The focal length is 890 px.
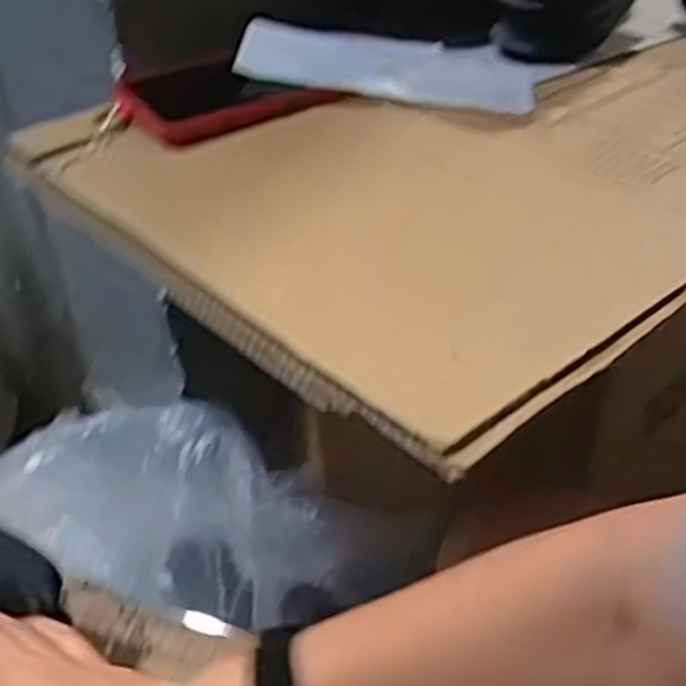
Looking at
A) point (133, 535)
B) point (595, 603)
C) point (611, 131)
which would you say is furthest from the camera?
point (133, 535)

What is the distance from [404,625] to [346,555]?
43.6 cm

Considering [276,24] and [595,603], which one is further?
[276,24]

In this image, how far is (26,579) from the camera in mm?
516

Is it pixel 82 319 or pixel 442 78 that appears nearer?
pixel 442 78

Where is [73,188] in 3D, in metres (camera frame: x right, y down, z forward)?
(-0.174, -0.099, 0.599)

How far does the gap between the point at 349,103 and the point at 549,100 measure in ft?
0.508

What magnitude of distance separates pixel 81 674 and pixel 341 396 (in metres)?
0.169

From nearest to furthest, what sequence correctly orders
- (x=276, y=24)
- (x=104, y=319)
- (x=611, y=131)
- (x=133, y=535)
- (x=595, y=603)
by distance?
(x=595, y=603) < (x=611, y=131) < (x=276, y=24) < (x=133, y=535) < (x=104, y=319)

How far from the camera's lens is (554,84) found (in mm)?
694

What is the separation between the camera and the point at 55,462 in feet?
2.895

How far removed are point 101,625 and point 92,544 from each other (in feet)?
0.929

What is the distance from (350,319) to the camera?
70.1cm

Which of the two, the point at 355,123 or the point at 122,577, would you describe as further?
the point at 122,577

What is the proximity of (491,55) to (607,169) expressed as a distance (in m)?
0.210

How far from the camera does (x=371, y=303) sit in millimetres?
684

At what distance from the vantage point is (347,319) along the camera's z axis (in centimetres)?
70.1

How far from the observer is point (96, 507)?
0.885m

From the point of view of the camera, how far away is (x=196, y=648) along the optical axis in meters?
0.588

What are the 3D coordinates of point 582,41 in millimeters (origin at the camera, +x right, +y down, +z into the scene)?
(208, -259, 773)

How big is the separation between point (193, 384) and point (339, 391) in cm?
49.5

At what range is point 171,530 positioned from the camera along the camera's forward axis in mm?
882

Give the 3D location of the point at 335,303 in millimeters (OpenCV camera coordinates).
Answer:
(-5, -30, 696)
